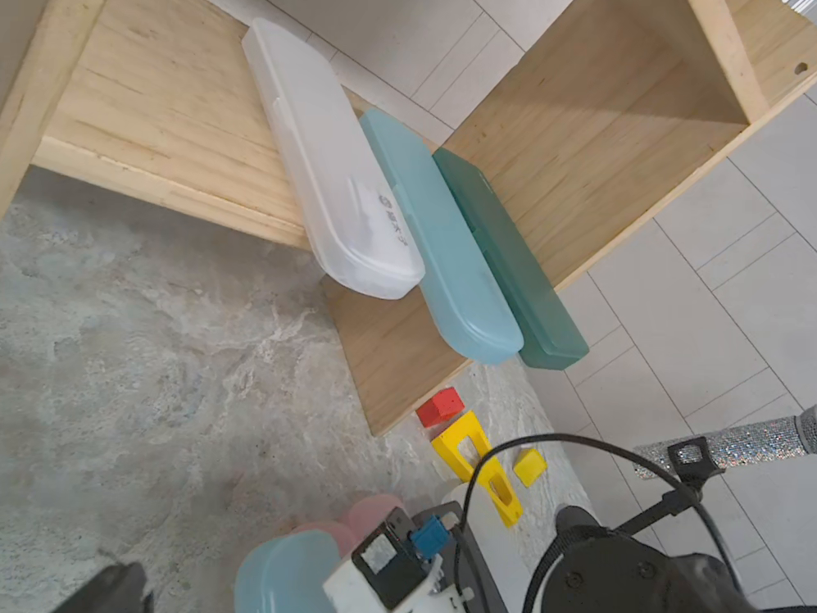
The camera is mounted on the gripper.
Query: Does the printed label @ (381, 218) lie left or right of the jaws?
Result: Left
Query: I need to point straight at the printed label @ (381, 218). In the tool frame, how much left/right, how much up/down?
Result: Left by 1.5 centimetres / down by 2.7 centimetres
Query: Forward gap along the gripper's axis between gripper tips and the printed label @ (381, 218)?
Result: Roughly 22.5 centimetres
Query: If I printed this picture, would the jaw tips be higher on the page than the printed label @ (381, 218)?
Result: No
